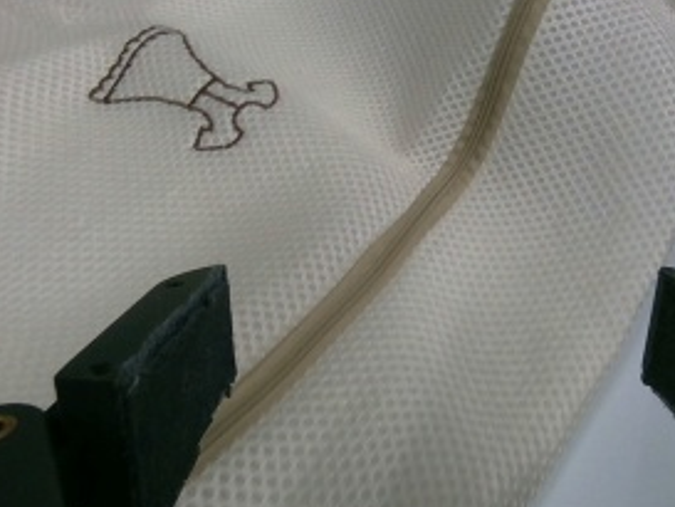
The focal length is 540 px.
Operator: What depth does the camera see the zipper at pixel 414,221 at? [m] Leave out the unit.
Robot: 0.196
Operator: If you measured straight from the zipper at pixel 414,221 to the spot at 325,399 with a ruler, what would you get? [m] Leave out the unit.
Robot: 0.075
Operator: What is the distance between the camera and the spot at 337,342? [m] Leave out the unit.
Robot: 0.167
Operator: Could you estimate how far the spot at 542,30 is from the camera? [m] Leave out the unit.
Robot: 0.194
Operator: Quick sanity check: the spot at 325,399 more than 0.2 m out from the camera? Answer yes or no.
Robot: no
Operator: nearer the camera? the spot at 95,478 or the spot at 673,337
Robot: spot at 95,478
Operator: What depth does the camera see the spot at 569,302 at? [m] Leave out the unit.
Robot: 0.175
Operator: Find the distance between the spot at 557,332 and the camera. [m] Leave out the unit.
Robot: 0.170
